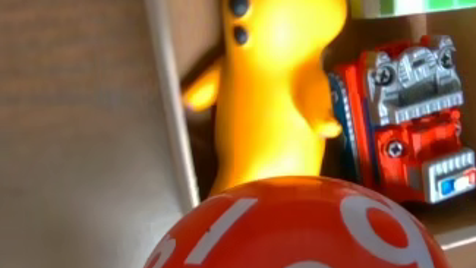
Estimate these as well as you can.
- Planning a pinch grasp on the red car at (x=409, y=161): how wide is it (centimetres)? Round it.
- 7 cm
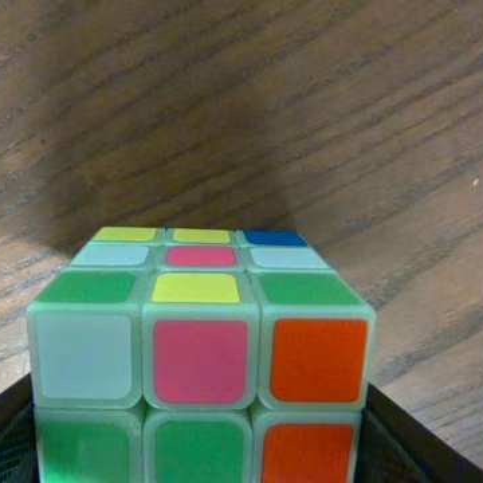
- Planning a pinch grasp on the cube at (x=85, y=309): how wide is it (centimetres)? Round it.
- 2 cm
